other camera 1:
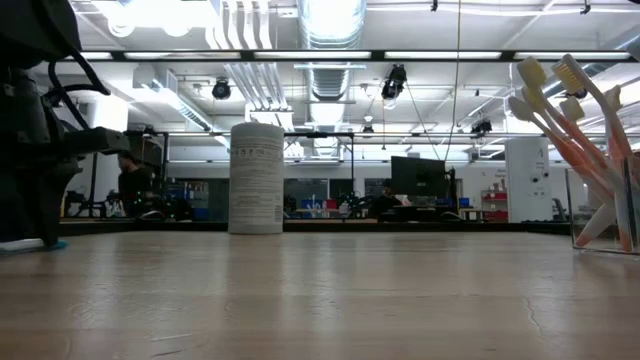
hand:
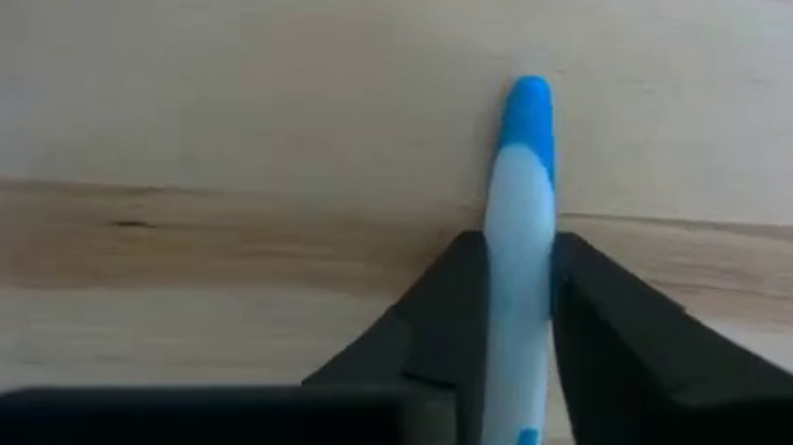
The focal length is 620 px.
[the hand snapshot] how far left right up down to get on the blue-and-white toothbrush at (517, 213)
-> 0.1 centimetres left; 0.9 centimetres up
